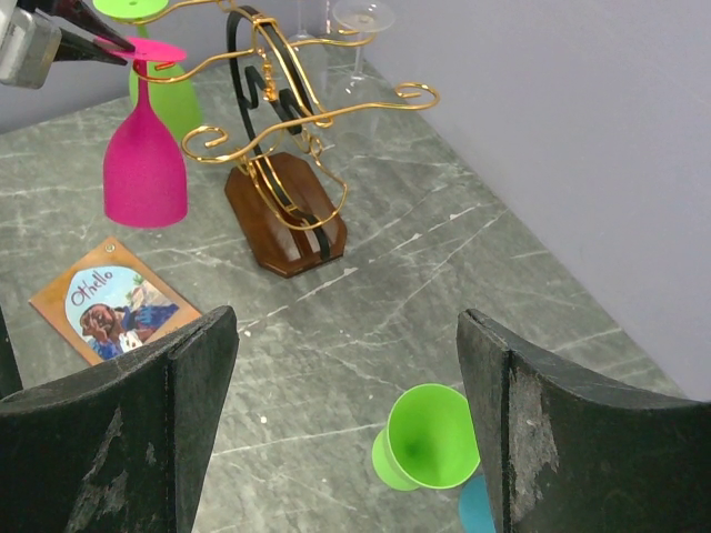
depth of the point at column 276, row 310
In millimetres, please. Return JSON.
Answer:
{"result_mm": 587}
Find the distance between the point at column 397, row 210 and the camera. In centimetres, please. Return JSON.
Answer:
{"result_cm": 68.7}
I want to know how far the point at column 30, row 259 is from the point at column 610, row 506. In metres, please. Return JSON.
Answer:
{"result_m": 0.727}
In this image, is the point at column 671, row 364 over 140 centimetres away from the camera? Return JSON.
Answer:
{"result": false}
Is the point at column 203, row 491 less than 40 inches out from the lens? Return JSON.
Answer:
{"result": true}
